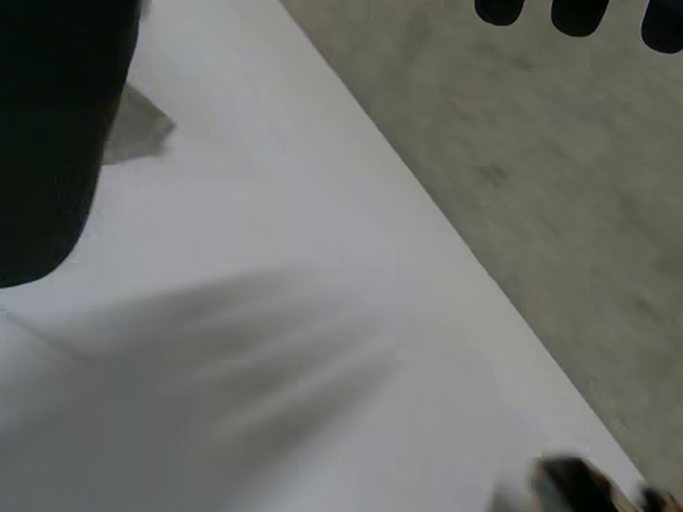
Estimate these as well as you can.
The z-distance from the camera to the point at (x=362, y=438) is 30.1 cm.
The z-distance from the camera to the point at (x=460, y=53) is 63.8 cm.
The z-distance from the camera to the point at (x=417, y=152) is 67.4 cm.
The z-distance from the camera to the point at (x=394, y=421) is 33.0 cm.
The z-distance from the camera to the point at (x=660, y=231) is 56.4 cm.
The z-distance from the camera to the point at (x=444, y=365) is 41.9 cm.
